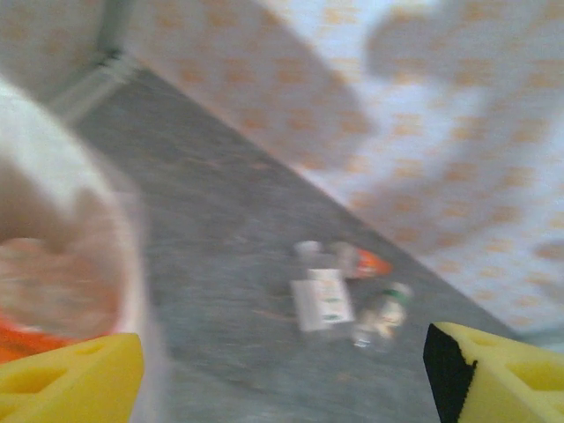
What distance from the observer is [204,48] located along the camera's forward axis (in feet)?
1.945

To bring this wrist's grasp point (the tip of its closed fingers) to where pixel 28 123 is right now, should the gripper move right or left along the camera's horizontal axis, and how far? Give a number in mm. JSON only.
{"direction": "left", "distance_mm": 138}

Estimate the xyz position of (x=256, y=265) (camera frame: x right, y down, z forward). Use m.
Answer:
(-0.035, 0.086, 0.562)

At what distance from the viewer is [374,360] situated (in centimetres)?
60.9

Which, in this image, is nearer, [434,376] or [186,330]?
[434,376]

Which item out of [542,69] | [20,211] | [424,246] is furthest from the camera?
[424,246]

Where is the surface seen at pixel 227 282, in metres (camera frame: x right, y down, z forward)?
(-0.075, 0.105, 0.519)

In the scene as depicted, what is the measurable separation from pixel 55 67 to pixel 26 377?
616 millimetres

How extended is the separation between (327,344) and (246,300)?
0.160 metres

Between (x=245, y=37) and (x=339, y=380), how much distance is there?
0.574 metres

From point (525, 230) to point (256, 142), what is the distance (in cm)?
56.8

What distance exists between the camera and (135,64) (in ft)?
2.035

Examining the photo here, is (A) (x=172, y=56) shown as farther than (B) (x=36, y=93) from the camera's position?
Yes

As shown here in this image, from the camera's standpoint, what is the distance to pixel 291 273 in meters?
0.594

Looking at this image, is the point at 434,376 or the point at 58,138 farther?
the point at 58,138

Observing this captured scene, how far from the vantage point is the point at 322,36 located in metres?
0.531

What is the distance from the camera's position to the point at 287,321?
1.792 ft

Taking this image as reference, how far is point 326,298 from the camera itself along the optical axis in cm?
54.3

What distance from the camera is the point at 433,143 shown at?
1.993 feet

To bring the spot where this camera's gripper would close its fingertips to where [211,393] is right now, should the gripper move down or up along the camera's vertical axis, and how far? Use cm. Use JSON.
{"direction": "down", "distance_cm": 19.4}

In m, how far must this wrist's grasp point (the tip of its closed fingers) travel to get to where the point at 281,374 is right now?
0.452

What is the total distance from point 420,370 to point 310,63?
1.965 feet

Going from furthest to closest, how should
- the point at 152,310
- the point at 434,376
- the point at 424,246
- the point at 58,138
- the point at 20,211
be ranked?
the point at 424,246
the point at 152,310
the point at 20,211
the point at 58,138
the point at 434,376

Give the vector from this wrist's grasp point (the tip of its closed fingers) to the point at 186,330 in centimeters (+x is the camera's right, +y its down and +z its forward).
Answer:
(-12.1, 12.0, 36.0)

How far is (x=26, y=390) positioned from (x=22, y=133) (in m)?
0.171

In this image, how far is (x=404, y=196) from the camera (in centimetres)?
70.7

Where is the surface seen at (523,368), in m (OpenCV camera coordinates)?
(0.049, 0.031, 0.069)
